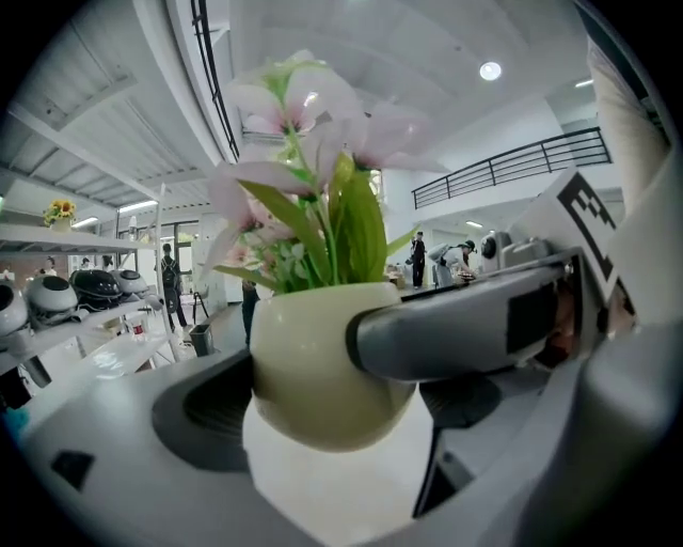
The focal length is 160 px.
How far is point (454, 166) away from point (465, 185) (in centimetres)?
83.3

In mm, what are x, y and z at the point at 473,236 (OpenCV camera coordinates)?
(6147, -1688, 6186)

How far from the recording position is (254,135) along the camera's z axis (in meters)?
3.628

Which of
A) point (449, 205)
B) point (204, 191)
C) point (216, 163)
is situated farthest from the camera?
point (449, 205)

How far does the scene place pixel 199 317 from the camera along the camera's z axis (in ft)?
9.165

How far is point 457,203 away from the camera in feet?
13.661

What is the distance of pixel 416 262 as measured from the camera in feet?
15.894

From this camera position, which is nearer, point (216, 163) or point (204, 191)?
point (216, 163)

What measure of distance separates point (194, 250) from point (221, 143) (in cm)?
279.2

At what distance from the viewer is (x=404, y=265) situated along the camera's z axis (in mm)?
5293

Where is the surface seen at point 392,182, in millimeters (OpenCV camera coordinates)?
(1899, -3393, 5410)

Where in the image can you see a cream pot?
(319,363)

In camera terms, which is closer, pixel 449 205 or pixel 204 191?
pixel 204 191

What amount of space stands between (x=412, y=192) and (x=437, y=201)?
1243mm

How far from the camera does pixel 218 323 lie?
2488 mm

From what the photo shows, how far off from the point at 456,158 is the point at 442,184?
979mm

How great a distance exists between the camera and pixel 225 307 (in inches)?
132.89

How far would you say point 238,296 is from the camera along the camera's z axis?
11.708ft
